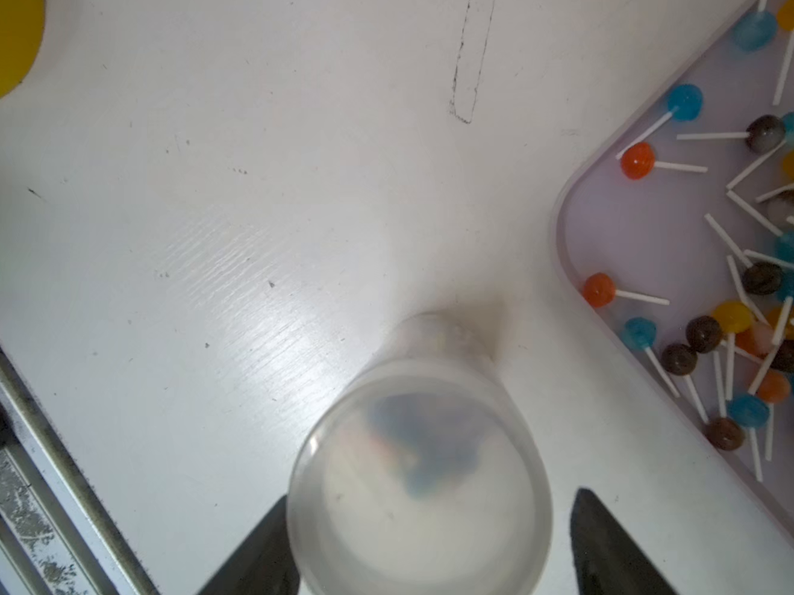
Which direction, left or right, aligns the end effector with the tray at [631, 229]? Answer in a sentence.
The side of the gripper that the tray at [631, 229] is on is the right.
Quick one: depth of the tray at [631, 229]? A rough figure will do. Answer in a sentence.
The tray at [631, 229] is at a depth of 19 centimeters.
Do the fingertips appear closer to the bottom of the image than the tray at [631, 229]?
Yes.
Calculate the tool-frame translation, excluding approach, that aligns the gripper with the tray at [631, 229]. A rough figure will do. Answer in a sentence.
To line the gripper up with the tray at [631, 229] in its own frame, it should move 9 centimeters to the right and 3 centimeters up.
